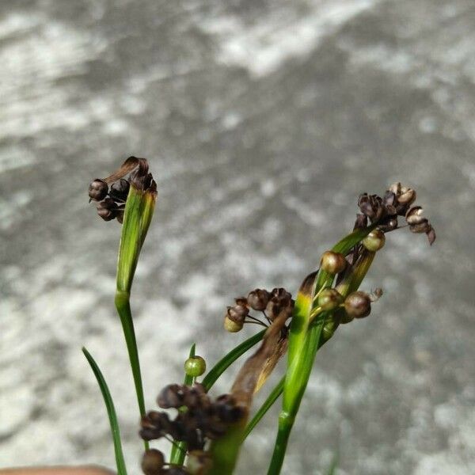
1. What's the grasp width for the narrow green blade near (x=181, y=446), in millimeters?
approximately 2 millimeters
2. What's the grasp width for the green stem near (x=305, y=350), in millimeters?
approximately 5 millimeters
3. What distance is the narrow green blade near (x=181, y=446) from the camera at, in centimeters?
approximately 22 centimeters
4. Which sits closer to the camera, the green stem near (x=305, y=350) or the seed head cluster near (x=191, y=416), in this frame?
the seed head cluster
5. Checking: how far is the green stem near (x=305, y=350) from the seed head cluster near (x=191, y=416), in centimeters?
approximately 3 centimeters
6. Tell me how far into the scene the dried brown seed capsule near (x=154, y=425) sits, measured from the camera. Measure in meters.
approximately 0.17 meters
